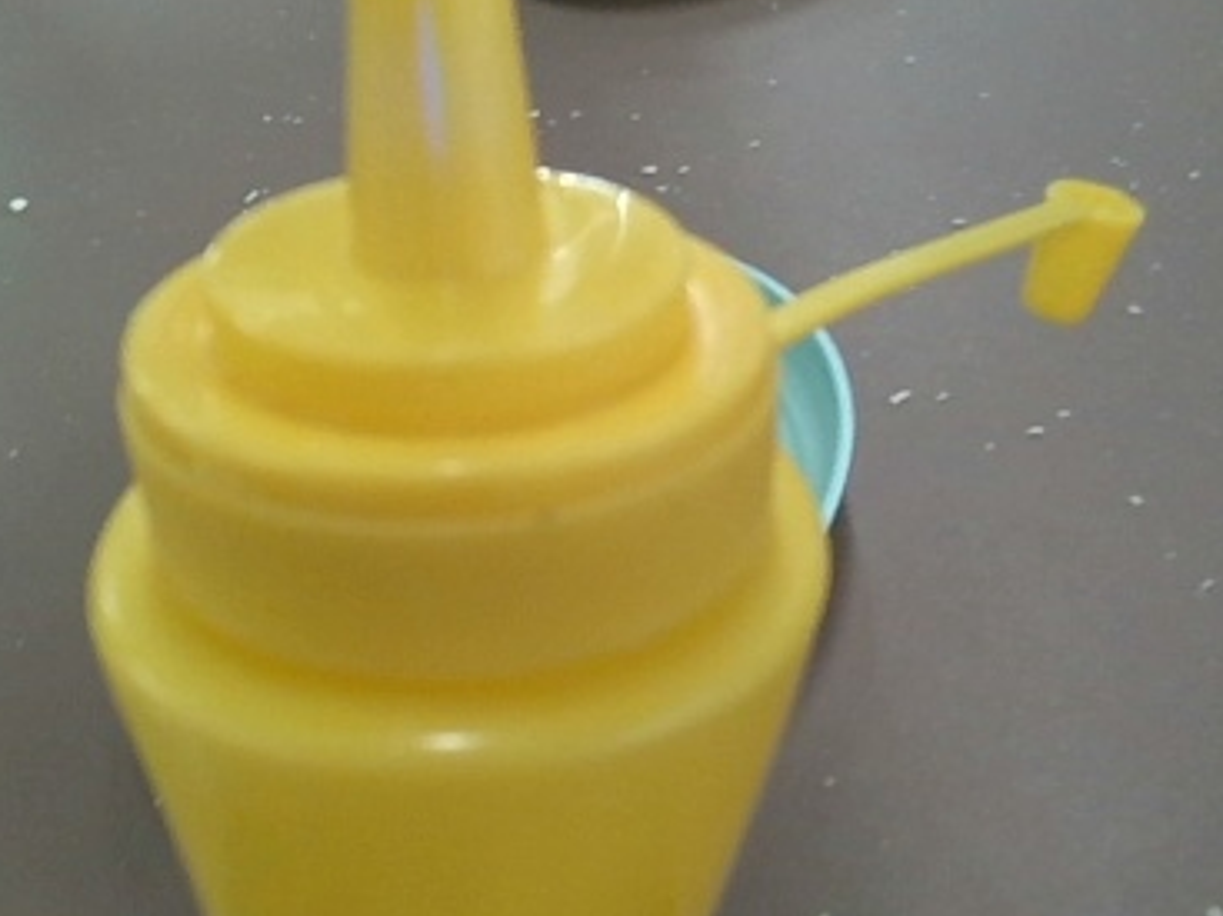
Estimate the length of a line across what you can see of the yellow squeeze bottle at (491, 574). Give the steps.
Physical size ≈ 3.8 cm
Opposite edges: (125, 436), (792, 688)
Size in the image = sqrt((792 - 125)^2 + (688 - 436)^2) = 713 px
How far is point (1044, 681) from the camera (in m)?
0.285
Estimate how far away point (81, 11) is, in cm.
71.7
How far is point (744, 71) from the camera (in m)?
0.501
